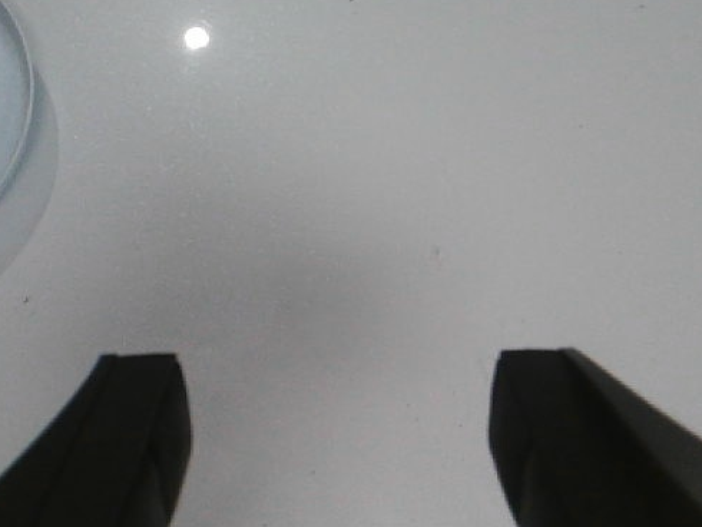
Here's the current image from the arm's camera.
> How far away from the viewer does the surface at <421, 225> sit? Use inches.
14.0 in
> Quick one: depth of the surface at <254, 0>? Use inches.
14.9 in
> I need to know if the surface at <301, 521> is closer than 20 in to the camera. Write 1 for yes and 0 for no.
1
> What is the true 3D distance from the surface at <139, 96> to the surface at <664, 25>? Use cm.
28.8 cm
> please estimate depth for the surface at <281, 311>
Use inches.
13.5 in
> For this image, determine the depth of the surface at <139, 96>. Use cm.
36.2 cm
